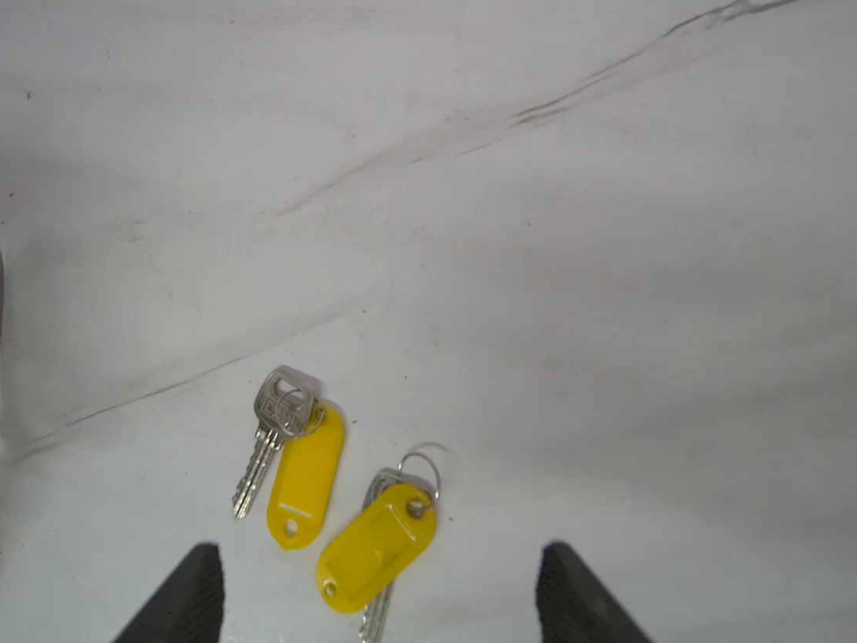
Someone facing the camera is told to glance toward the small silver key at column 283, row 400. With 12 o'clock straight ahead, should they glance nearer 9 o'clock or 3 o'clock? 3 o'clock
If air were blown at the small silver key at column 283, row 400 from the photo's middle outward, which way would the small silver key at column 283, row 400 be pushed, right or left? left
